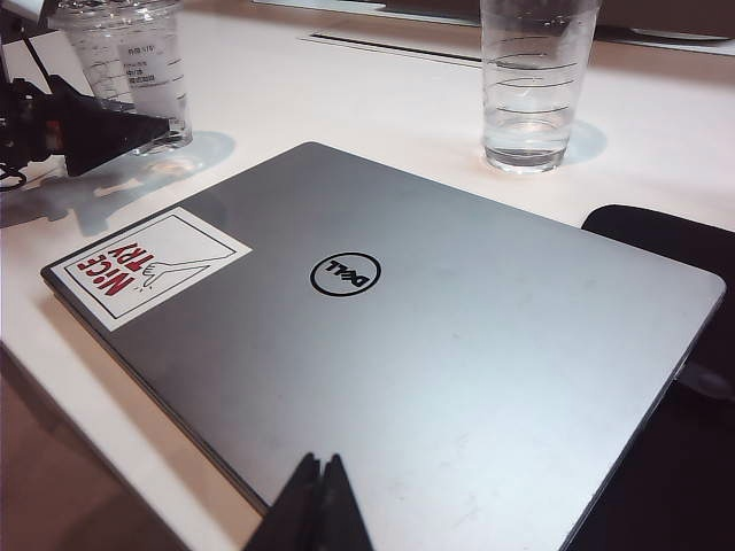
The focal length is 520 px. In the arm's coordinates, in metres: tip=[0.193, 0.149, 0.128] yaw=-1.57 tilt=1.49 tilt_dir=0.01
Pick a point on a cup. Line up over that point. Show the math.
Cup: pixel (536, 40)
Going straight down, the gripper lands: below the image
Offset right in the image: about 0.110 m
Offset up in the image: about 0.320 m
Image right, in the arm's axes = (cos(yaw), sin(yaw)) = (cos(-1.57), sin(-1.57)) = (0.001, -1.000)
Image up, in the arm's axes = (-sin(yaw), cos(yaw)) = (1.000, 0.001)
Move = offset right * image right + offset up * image up = 0.110 * (0.001, -1.000) + 0.320 * (1.000, 0.001) = (0.320, -0.110) m
Target = tip + move = (0.193, 0.149) + (0.320, -0.110) = (0.513, 0.039) m
Distance to move = sqrt(0.320^2 + (-0.110)^2) = 0.338 m
Lined up already (within 0.02 m)? 0.338 >= 0.02, so no
